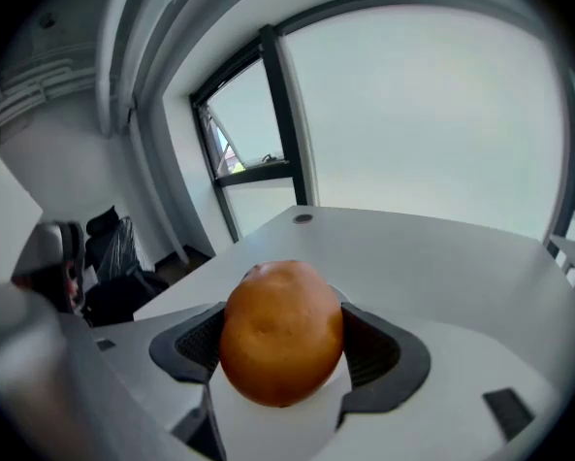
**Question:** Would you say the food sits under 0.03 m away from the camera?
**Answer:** No.

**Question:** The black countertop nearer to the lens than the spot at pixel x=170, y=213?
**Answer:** I don't see a black countertop.

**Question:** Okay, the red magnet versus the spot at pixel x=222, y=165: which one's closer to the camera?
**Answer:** There isn't a red magnet in this view.

